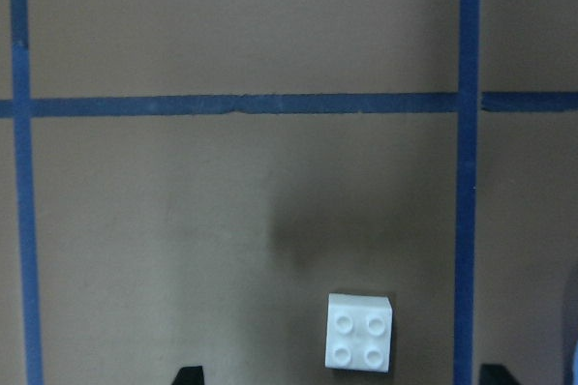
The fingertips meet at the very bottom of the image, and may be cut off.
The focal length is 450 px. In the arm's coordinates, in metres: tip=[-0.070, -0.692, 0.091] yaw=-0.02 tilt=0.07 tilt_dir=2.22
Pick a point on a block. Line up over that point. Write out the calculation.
Block: at (359, 323)
Going straight down, the gripper lands at: (341, 317)
Offset right in the image ≈ 0.009 m
Offset up in the image ≈ -0.005 m
Image right, in the arm's axes = (cos(yaw), sin(yaw)) = (cos(-0.02), sin(-0.02)) = (1.000, -0.020)
Image up, in the arm's axes = (-sin(yaw), cos(yaw)) = (0.020, 1.000)
Move = offset right × image right + offset up × image up = 0.009 × (1.000, -0.020) + (-0.005) × (0.020, 1.000) = (0.009, -0.005) m
New position = tip + move = (-0.070, -0.692) + (0.009, -0.005) = (-0.061, -0.697) m
Length of the move = √(0.009² + (-0.005)²) = 0.010 m
Lined up to begin with (within 0.02 m)? 0.010 < 0.02, so yes
